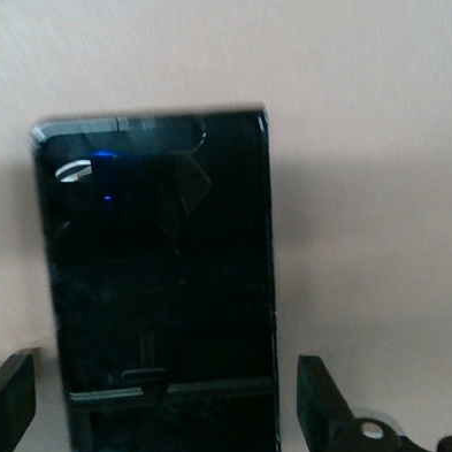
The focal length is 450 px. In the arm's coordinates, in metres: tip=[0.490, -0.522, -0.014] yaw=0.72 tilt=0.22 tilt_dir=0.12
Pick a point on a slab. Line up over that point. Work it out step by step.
Slab: pixel (156, 261)
Spot straight below the gripper: (166, 365)
Error right in the picture ≈ -0.003 m
Error up in the picture ≈ 0.044 m
Picture right, in the arm's axes = (cos(yaw), sin(yaw)) = (cos(0.72), sin(0.72)) = (0.752, 0.659)
Picture up, in the arm's axes = (-sin(yaw), cos(yaw)) = (-0.659, 0.752)
Move = error right × picture right + error up × picture up = -0.003 × (0.752, 0.659) + 0.044 × (-0.659, 0.752) = (-0.031, 0.031) m
Goal = tip + move = (0.490, -0.522) + (-0.031, 0.031) = (0.459, -0.491) m
Length of the move = √((-0.031)² + 0.031²) = 0.044 m
Lined up before moving (within 0.02 m)? 0.044 ≥ 0.02, so no
